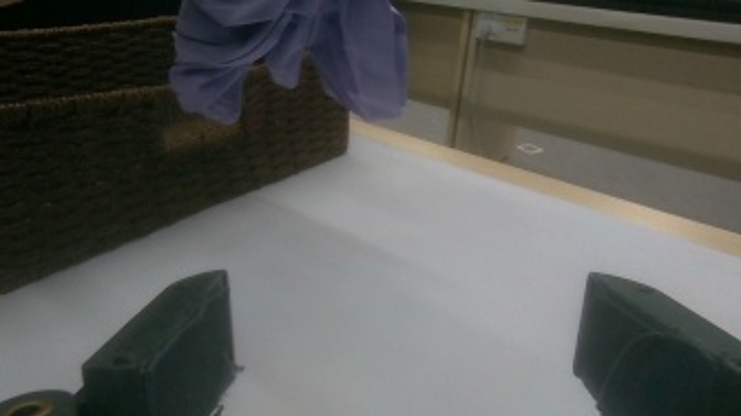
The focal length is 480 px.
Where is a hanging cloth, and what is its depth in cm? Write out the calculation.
Pixel: (290, 52)
Endpoints: (175, 61), (408, 61)
Apparent size = 408 − 175 = 233 px
Physical size ≈ 13.6 cm
Depth = focal length × physical size ÷ apparent size = 480 × 13.6 ÷ 233 = 28.0 cm
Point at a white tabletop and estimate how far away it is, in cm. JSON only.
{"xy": [423, 299], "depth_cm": 34.2}
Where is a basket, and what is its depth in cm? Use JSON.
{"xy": [58, 167], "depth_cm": 32.8}
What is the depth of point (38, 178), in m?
0.321
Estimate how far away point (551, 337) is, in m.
0.313
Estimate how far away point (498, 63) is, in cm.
167.2
